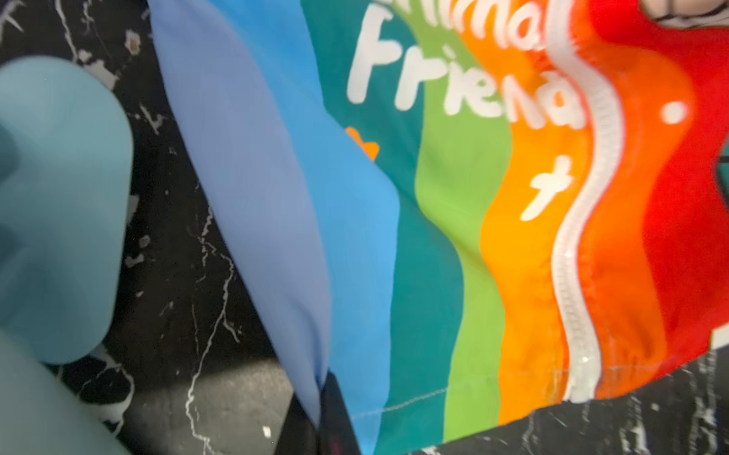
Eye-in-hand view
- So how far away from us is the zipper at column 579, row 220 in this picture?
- 17.3 centimeters
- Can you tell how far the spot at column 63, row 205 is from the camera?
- 9.7 centimeters
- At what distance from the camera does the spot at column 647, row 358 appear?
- 20.3 centimeters
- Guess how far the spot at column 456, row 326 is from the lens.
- 15.8 centimeters
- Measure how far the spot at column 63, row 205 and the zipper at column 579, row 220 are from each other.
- 21.4 centimeters
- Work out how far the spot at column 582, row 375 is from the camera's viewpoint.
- 19.5 centimeters
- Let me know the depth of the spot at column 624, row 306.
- 19.0 centimeters
